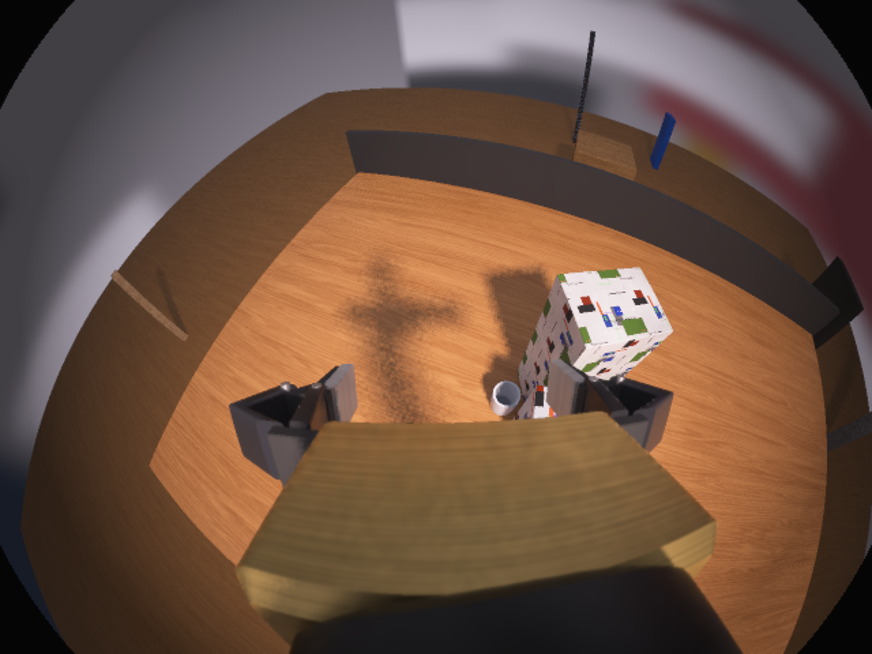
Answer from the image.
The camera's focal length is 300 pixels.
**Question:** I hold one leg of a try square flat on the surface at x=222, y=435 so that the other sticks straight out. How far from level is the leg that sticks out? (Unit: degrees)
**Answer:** 90 deg

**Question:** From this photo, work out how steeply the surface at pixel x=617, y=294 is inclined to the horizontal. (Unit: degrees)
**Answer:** 0 deg

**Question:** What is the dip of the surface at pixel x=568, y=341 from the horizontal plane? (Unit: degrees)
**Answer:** 90 deg

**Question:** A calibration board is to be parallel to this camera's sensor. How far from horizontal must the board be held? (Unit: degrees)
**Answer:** 31 deg

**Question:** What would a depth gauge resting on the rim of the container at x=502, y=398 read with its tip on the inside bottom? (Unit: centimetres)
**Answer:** 6 centimetres

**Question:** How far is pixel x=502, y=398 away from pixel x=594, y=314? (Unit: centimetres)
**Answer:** 26 centimetres

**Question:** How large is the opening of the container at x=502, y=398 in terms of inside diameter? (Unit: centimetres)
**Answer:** 4 centimetres

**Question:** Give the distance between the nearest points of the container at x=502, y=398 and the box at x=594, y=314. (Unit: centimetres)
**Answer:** 2 centimetres

